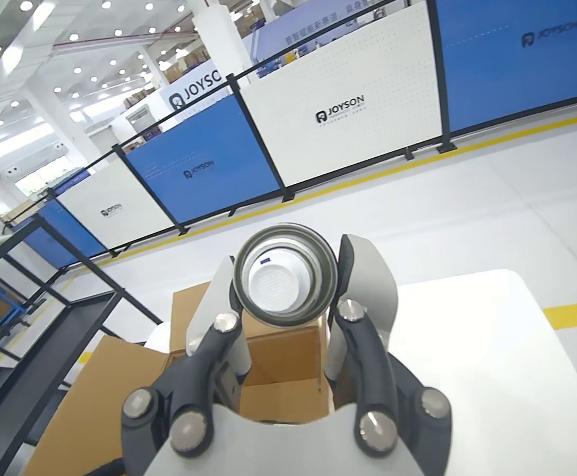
> What's the depth to the point at (503, 344) (metres)? Just the number.
0.38
> So how much further back is the point at (131, 179) than the point at (169, 385), then (metres)? Just the number.
2.76
> Need to know how much deeper the point at (227, 202) is than the point at (246, 115). (Unit: metres) Just the number.
0.59
> The point at (365, 146) and the point at (131, 179): distance (metres)? Just the number.
2.49
> What's the range from the camera to the point at (115, 298) (metres)? Just the number.
0.89
> Could you work out the distance between the point at (227, 202) and the point at (503, 344) (metres)? Just the number.
2.76
